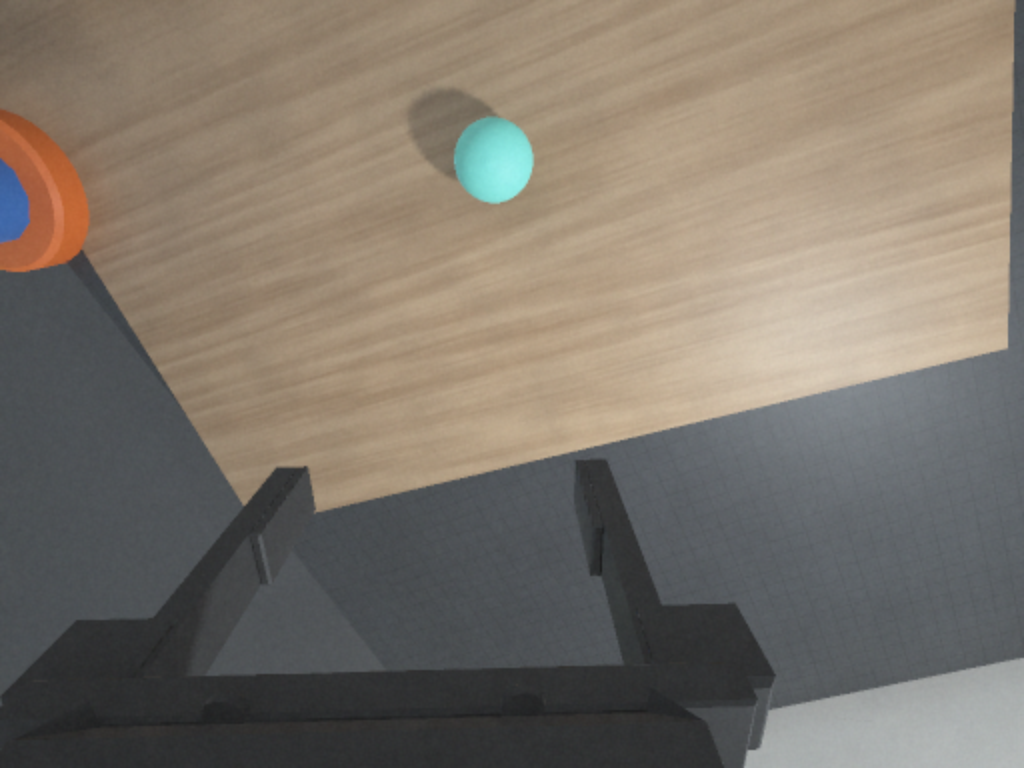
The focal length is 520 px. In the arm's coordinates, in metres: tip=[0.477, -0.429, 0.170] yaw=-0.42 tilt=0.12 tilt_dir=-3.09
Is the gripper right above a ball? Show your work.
Ball: pixel (493, 159)
Going straight down, the gripper lands at: (516, 288)
Error right in the picture ≈ -0.006 m
Error up in the picture ≈ 0.071 m
Picture right, in the arm's axes = (cos(yaw), sin(yaw)) = (cos(-0.42), sin(-0.42)) = (0.913, -0.408)
Picture up, in the arm's axes = (-sin(yaw), cos(yaw)) = (0.408, 0.913)
Move = error right × picture right + error up × picture up = -0.006 × (0.913, -0.408) + 0.071 × (0.408, 0.913) = (0.023, 0.067) m
Target = tip + move = (0.477, -0.429) + (0.023, 0.067) = (0.500, -0.362) m
Distance to move = √(0.023² + 0.067²) = 0.071 m
Lined up (within 0.02 m)? 0.071 ≥ 0.02, so no
